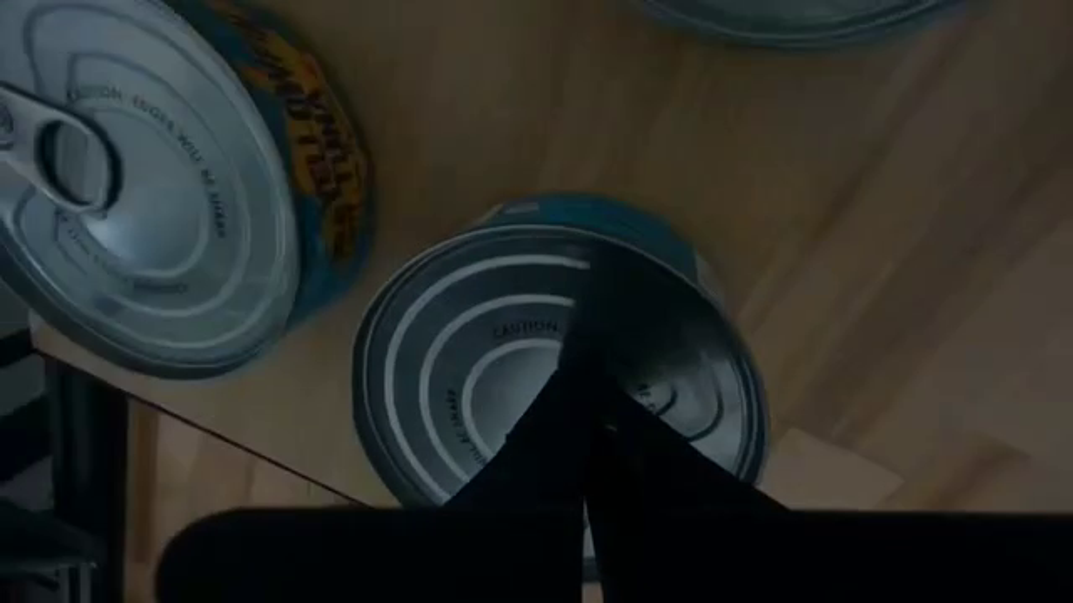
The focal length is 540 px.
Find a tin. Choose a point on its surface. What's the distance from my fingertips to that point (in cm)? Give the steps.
Where the fingertips would meet: at (591, 400), depth ≈ 11.0 cm
Tin: at (567, 265), depth ≈ 10.4 cm
Ahead = object depth - fingertip depth = 10.4 - 11.0 = -0.6 cm
Right of the fingertips ≈ -0.5 cm
Down from the fingertips ≈ -2.7 cm
Distance = sqrt(ahead^2 + right^2 + down^2) = sqrt((-0.6)^2 + (-0.5)^2 + (-2.7)^2) = 2.8 cm
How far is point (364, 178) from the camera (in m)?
0.17
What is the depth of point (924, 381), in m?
0.16
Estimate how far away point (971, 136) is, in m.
0.13
